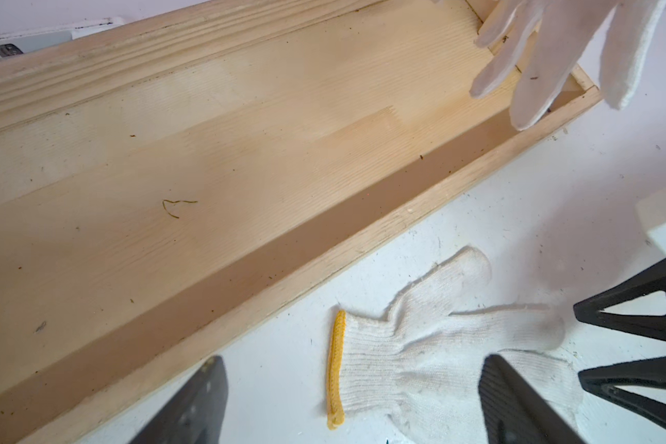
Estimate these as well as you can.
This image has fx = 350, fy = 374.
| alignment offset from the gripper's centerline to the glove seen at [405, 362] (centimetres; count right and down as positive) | 4, 15 |
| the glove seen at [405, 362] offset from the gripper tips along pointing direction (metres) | 0.12 |
